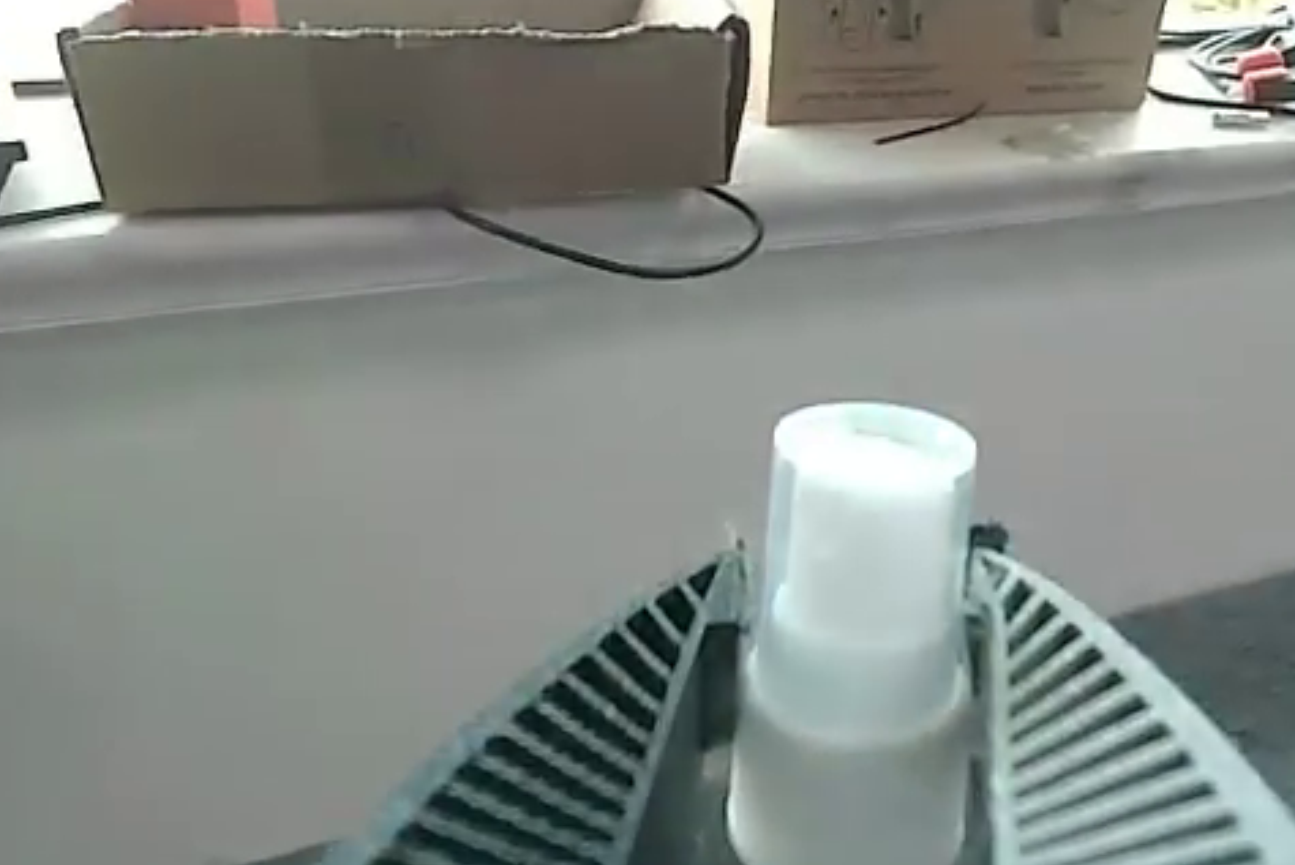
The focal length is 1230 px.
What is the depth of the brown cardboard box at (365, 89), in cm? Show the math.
Physical size ~ 18.0 cm
Endpoints: (76, 100), (746, 75)
Apparent size = sqrt((746 - 76)**2 + (100 - 75)**2) = 670 px
Depth = focal length * physical size / apparent size = 1230 * 18.0 / 670 = 33.0 cm
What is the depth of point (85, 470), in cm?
40.0
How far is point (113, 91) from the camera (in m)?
0.325
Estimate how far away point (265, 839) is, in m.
0.484
